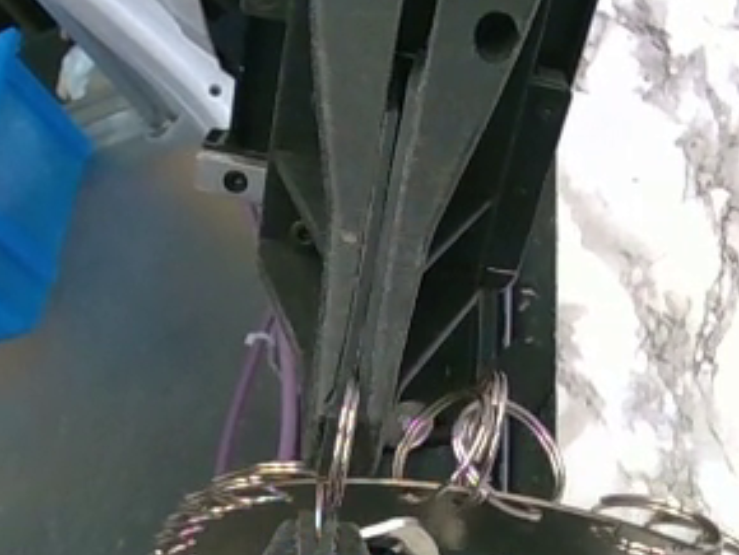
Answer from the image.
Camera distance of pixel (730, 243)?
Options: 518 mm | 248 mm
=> 518 mm
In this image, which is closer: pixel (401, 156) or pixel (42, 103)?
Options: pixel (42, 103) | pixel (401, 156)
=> pixel (401, 156)
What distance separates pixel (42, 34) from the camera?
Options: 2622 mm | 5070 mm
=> 2622 mm
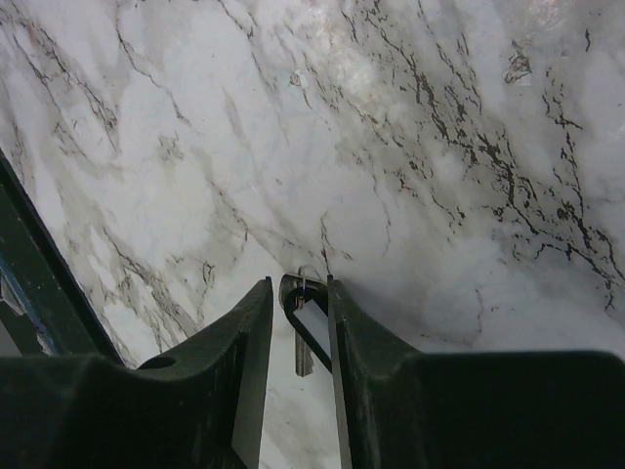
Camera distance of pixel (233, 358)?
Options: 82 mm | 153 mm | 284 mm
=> 82 mm
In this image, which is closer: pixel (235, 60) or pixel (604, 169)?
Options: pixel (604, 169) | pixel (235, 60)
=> pixel (604, 169)
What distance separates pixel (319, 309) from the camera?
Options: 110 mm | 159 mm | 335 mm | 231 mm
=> 159 mm
